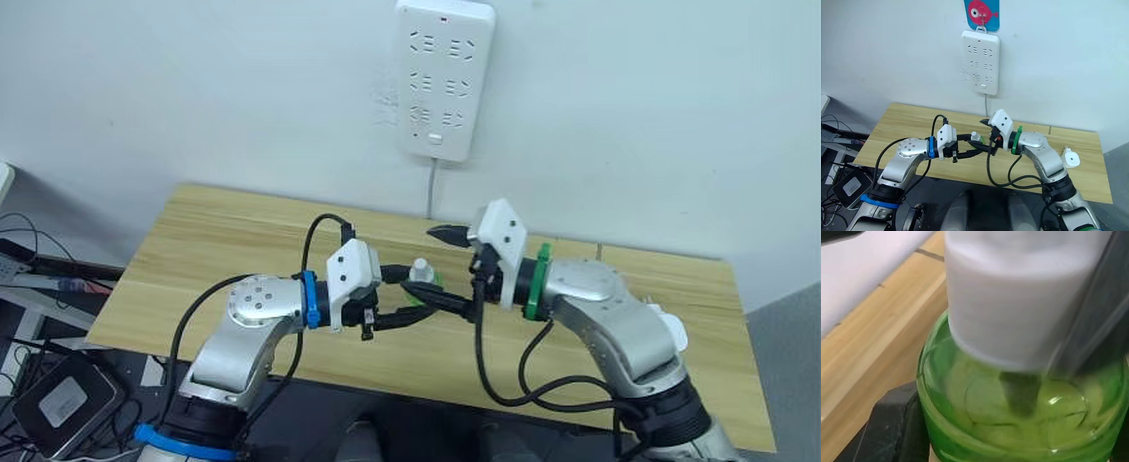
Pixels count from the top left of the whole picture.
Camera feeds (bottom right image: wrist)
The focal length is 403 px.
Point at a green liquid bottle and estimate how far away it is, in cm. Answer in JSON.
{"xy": [1023, 430], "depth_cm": 6.8}
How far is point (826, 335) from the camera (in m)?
0.337
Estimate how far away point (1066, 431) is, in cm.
6.9
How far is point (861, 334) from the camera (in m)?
0.343
